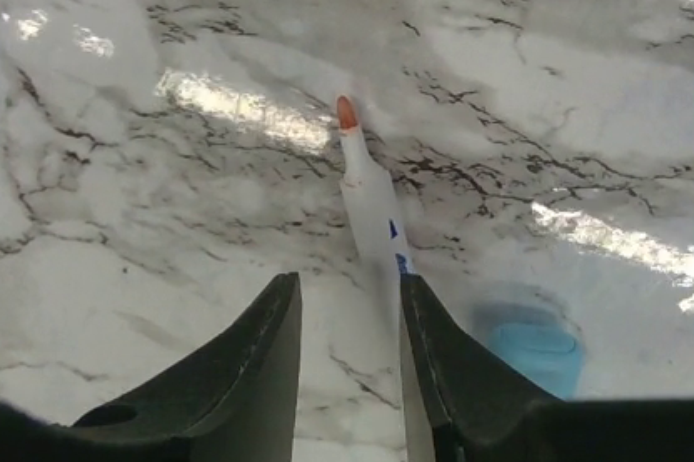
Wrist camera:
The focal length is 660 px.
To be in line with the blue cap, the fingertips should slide 0.046 metres to the right.
